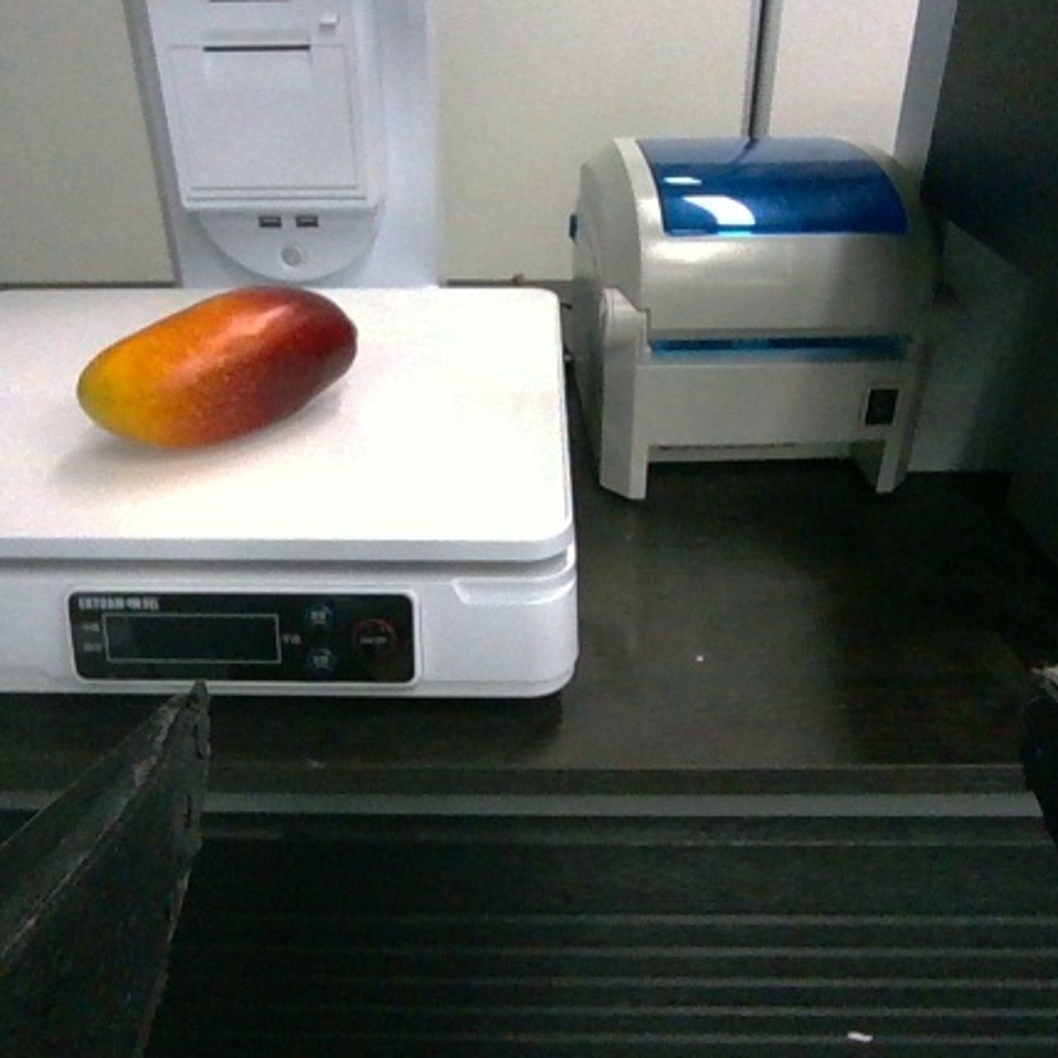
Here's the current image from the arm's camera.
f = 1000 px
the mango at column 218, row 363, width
It measures about 56 millimeters.
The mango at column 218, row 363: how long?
I'd say 113 millimeters.
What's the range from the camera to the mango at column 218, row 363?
Looks like 402 millimeters.
